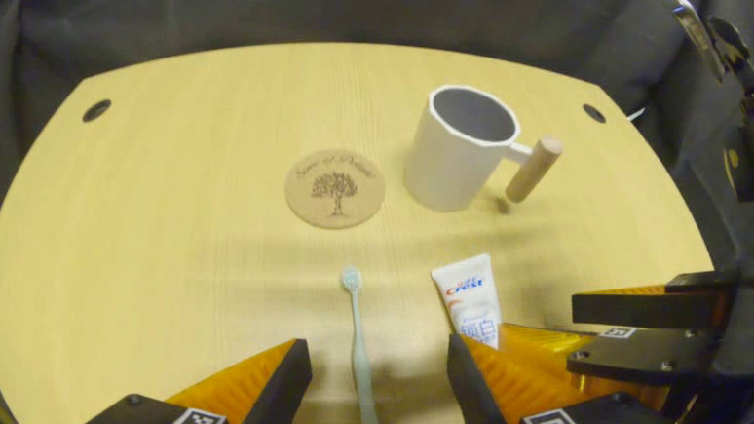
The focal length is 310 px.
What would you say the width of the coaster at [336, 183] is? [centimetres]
9.1 centimetres

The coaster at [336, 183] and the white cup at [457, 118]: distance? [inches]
5.1 inches

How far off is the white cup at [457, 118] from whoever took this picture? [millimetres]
255 millimetres

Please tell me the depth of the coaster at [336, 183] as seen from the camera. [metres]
0.284 metres

